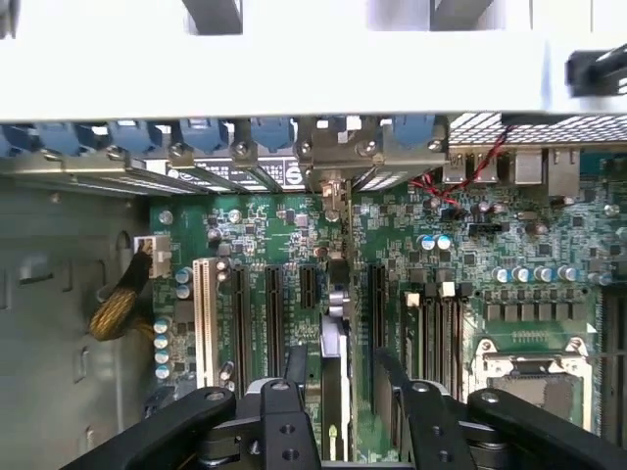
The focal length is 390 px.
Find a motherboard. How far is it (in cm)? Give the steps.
Pixel: (482, 284)
Edge pixels: (155, 342), (602, 295)
Size in pixels = √((602 − 155)² + (342 − 295)²) = 449 px
True size ≈ 27.3 cm
Depth = focal length × true size / size in pixels = 390 × 27.3 / 449 = 23.7 cm
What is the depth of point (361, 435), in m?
0.238
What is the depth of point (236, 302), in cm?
22.9
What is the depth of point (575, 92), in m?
0.081
